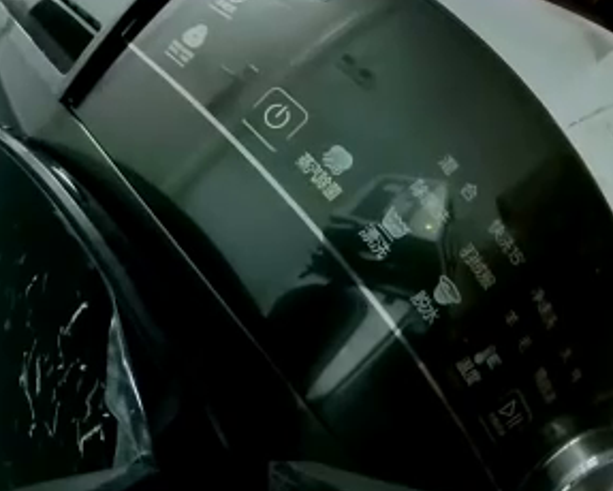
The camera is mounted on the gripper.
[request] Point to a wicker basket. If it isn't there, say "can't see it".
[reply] can't see it
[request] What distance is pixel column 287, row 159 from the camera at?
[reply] Approximately 11.5 centimeters.
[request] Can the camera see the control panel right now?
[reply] yes
